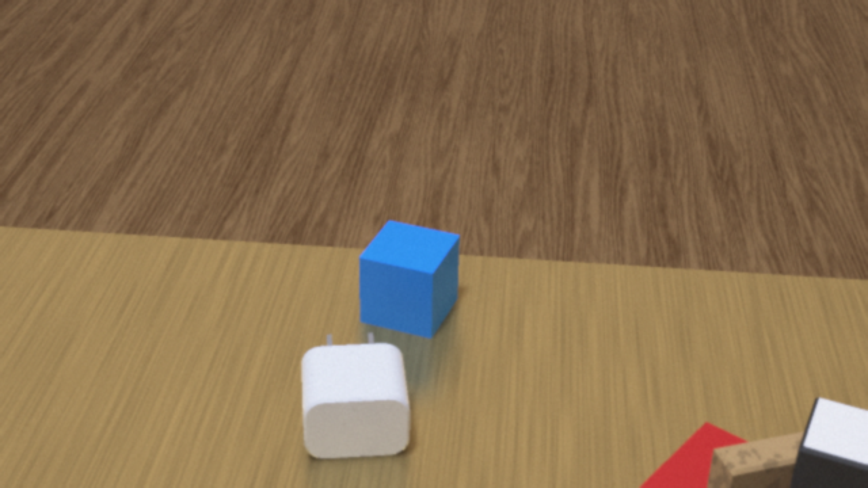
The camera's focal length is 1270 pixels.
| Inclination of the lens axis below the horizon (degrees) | 32 |
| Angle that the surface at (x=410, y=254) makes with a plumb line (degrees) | 90 |
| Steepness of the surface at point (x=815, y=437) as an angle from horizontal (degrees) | 1 |
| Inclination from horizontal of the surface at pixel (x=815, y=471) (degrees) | 90 |
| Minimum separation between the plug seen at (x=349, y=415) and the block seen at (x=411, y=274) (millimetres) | 22 |
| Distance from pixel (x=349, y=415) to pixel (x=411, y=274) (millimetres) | 64 |
